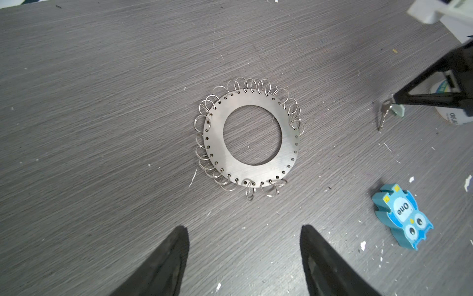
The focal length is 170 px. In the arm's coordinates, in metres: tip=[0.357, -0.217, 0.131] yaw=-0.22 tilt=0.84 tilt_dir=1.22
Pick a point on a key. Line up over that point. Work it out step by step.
Key: pixel (386, 105)
Going straight down, the gripper lands at: (227, 222)
Gap right in the picture ≈ 0.281 m
Gap up in the picture ≈ 0.176 m
Picture right, in the arm's axes = (cos(yaw), sin(yaw)) = (cos(-0.22), sin(-0.22)) = (0.976, -0.218)
Picture up, in the arm's axes = (-sin(yaw), cos(yaw)) = (0.218, 0.976)
Move = gap right · picture right + gap up · picture up = 0.281 · (0.976, -0.218) + 0.176 · (0.218, 0.976) = (0.313, 0.111) m
Goal = tip + move = (0.357, -0.217) + (0.313, 0.111) = (0.670, -0.106) m
Length of the move = √(0.313² + 0.111²) = 0.332 m
Lined up before the move (within 0.02 m)? 0.332 ≥ 0.02, so no
